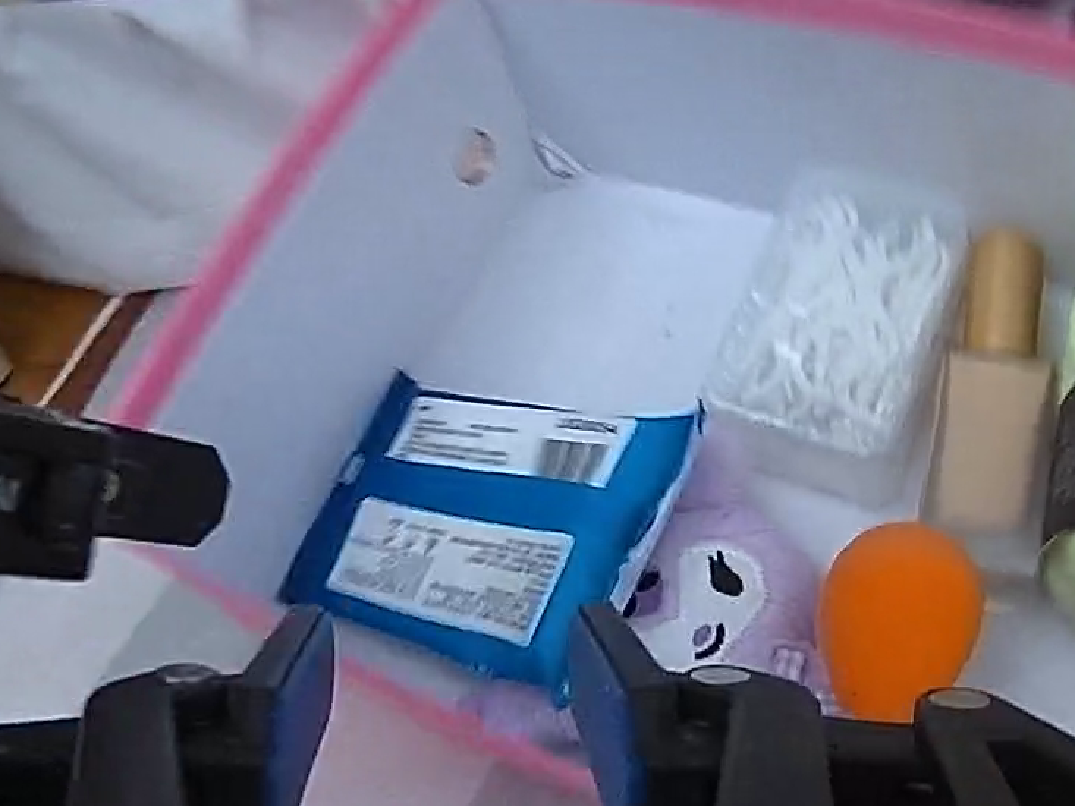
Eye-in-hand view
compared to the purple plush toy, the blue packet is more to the left in this shot.
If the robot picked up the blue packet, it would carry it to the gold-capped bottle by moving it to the right in the frame.
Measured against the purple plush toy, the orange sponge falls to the right in the image.
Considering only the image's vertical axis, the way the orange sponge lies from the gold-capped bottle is down.
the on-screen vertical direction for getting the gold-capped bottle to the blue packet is down
